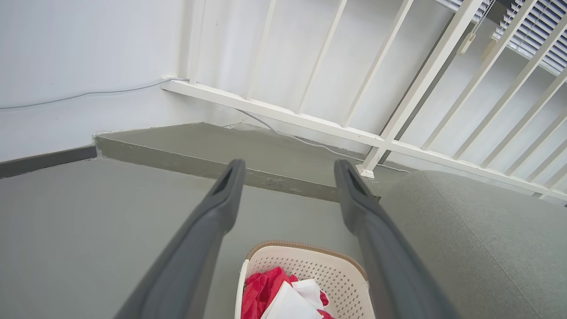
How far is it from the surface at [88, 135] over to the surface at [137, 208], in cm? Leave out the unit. 27.7
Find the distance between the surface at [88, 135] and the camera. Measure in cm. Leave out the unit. 64.3
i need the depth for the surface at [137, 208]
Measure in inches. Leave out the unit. 23.7
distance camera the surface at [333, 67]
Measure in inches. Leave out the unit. 37.8
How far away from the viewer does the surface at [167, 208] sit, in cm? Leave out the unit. 63.2
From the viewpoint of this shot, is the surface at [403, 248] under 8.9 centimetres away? yes
